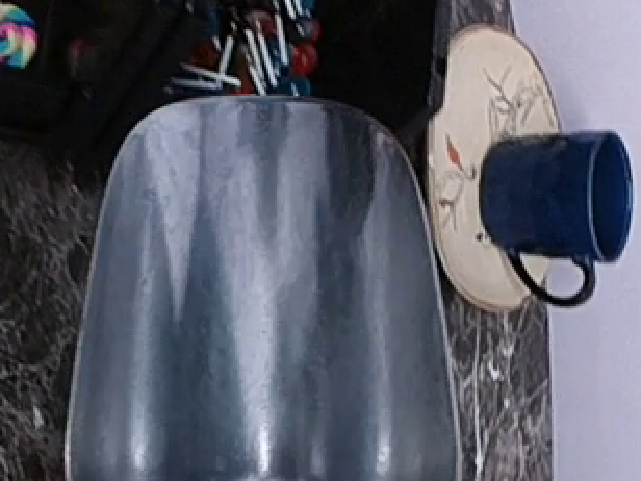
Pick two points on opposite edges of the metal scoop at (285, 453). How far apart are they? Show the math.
True span ≈ 5.7 cm
Opposite edges: (67, 453), (458, 453)
Apparent span = 458 - 67 = 391 px
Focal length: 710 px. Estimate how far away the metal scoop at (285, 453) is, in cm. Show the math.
Distance = focal length · true span / apparent span = 710 · 5.7 / 391 = 10.4 cm
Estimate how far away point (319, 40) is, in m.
0.306
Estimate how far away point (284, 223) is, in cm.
13.0
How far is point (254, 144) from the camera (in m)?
0.134
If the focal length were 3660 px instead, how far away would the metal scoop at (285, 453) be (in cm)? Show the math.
Distance = focal length · true span / apparent span = 3660 · 5.7 / 391 = 53.4 cm
